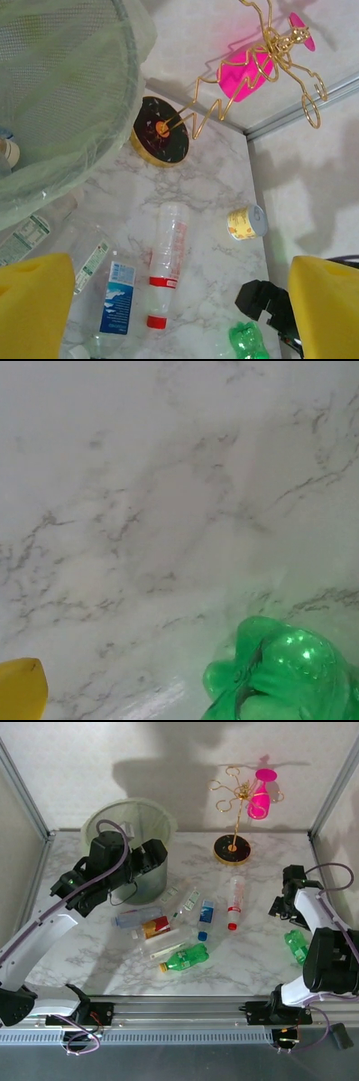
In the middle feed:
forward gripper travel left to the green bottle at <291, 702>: 19mm
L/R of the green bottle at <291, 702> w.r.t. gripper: Right
